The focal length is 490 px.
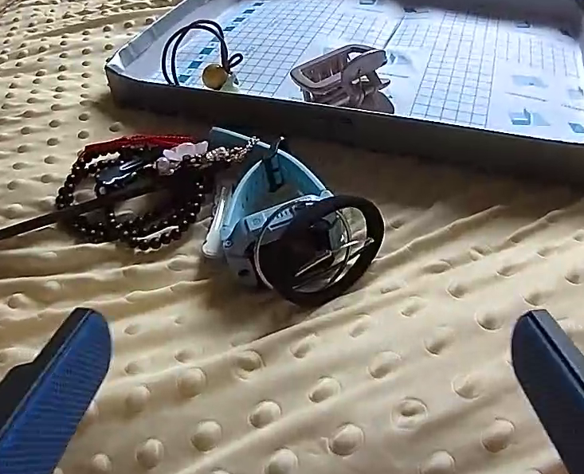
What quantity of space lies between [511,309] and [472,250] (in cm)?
4.3

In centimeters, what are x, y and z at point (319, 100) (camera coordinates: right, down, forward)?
(1.6, -7.9, 27.9)

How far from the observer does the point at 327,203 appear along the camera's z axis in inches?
8.05

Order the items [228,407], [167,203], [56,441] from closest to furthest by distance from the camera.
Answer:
[56,441]
[228,407]
[167,203]

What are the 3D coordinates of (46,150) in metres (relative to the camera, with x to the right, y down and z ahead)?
(-0.161, -0.053, 0.290)

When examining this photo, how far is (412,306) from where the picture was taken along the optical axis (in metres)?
0.192

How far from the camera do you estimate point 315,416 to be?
16.1 centimetres

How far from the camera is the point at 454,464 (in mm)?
142

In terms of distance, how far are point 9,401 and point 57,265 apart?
174mm

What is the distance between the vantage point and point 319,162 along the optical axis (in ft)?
0.895

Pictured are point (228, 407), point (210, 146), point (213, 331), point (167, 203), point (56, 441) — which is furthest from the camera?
point (210, 146)

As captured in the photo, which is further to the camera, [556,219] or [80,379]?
[556,219]

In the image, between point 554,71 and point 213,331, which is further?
point 554,71

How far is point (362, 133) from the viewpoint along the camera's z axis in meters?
0.266

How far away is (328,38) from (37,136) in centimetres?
23.7

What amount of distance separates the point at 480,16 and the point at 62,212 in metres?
0.369

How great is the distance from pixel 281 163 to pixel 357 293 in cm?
8.5

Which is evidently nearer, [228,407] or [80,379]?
[80,379]

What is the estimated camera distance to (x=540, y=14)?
1.211ft

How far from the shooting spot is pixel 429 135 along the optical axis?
0.815 feet

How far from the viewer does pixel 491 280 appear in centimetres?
19.3

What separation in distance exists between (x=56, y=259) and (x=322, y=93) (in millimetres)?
176

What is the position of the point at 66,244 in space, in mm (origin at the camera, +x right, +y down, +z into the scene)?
(-120, 7, 242)
